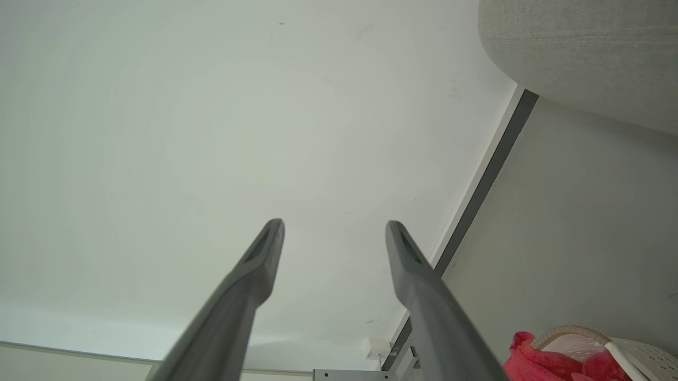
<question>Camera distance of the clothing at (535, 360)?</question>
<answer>36.4 cm.</answer>
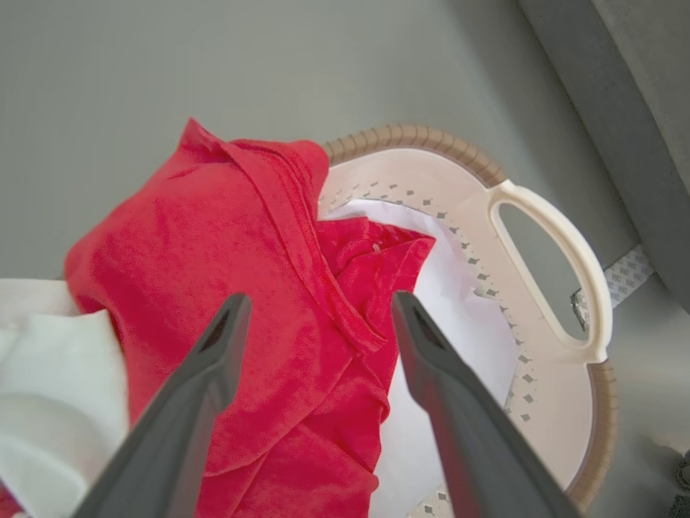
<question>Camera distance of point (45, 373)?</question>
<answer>12.6 cm.</answer>
